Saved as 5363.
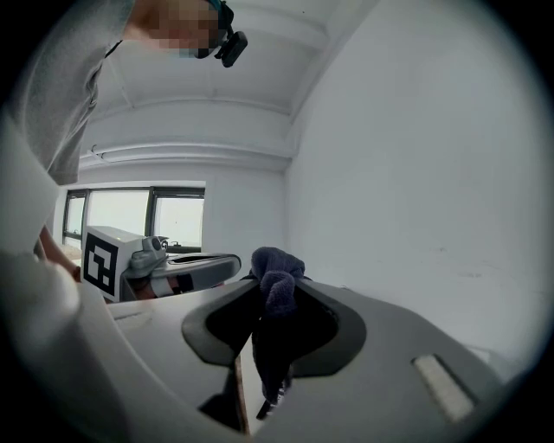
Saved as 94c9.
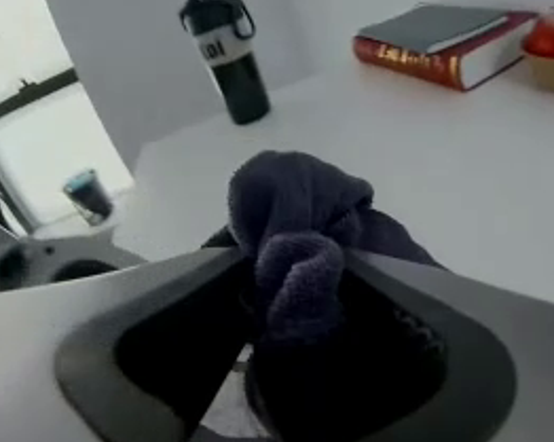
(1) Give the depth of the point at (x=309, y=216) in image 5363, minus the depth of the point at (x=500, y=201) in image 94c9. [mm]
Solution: 927 millimeters
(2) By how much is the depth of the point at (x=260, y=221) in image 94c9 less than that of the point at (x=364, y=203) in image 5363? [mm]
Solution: 497 millimeters
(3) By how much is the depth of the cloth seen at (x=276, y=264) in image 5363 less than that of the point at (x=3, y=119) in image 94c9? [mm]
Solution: 1416 millimeters
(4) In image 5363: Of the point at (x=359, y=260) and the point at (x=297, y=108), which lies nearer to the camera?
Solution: the point at (x=359, y=260)
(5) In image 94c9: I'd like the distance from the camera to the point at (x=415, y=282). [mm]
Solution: about 87 millimeters
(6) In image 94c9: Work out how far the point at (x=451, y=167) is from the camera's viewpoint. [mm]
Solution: about 260 millimeters
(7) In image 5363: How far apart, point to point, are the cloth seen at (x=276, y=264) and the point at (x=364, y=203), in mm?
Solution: about 691 millimeters
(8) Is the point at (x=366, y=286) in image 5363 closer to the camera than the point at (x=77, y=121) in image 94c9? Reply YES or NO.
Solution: YES
